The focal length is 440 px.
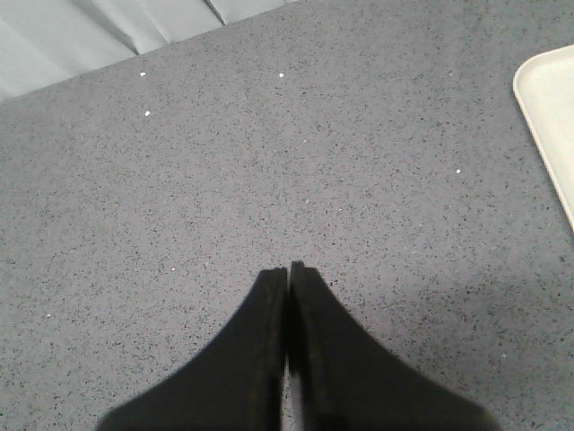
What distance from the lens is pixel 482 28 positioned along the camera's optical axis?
1.525ft

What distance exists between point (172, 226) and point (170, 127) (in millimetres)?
141

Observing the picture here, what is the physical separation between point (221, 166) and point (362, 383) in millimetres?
445

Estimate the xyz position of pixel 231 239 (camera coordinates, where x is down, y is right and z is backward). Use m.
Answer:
(0.045, -0.057, -0.451)

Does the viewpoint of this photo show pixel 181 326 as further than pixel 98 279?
No

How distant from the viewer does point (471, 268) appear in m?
0.360

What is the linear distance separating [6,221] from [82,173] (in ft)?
0.389

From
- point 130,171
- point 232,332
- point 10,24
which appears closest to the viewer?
point 232,332

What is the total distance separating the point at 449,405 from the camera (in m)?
0.062

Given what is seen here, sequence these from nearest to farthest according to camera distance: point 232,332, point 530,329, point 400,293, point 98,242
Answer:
point 232,332 → point 530,329 → point 400,293 → point 98,242

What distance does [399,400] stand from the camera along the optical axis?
6.3 cm

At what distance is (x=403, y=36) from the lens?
49.7 cm

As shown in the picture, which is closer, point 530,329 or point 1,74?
point 530,329

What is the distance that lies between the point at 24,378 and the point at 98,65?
0.434 metres

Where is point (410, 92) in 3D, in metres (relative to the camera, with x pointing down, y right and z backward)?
(-0.108, 0.128, -0.460)

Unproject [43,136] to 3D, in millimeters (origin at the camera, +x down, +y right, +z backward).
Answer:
(-84, -350, -635)

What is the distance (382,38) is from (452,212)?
23.1 centimetres

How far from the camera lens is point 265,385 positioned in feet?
0.226

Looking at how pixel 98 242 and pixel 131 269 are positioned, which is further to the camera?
pixel 98 242

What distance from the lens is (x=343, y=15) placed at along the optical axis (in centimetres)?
54.4

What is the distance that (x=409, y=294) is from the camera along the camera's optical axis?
367 mm

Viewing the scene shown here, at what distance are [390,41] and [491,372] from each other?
35.1 centimetres

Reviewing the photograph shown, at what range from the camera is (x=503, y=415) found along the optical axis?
0.309 meters
